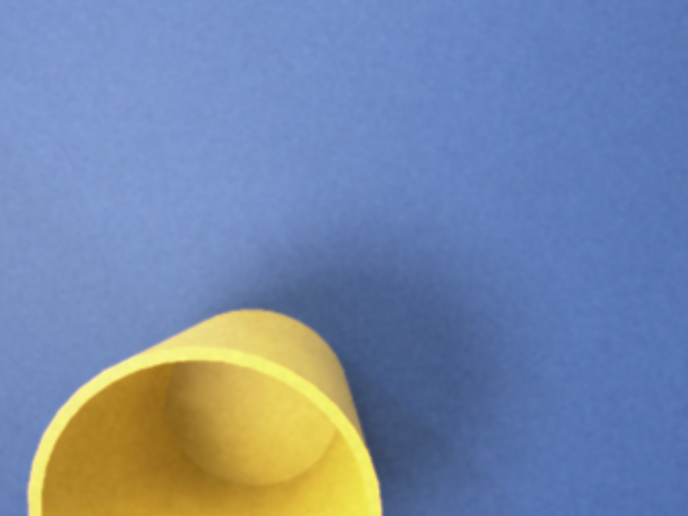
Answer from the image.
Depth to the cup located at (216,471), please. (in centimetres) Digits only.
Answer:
33.2
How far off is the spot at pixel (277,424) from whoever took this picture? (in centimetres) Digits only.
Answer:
32.7
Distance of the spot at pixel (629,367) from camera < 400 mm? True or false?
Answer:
True.
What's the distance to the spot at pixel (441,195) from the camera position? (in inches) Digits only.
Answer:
12.2
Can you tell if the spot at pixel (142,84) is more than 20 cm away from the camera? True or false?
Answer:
True.
